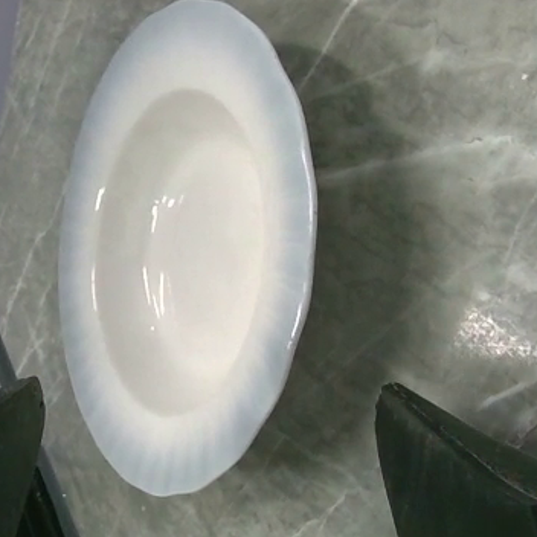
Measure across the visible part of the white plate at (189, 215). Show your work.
Physical size ≈ 16.9 cm
Edges: (168, 492), (206, 1)
Size in the image = √((206 - 168)² + (492 - 1)²) = 492 px
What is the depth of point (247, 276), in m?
0.227
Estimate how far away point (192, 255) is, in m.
0.256
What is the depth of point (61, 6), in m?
0.408
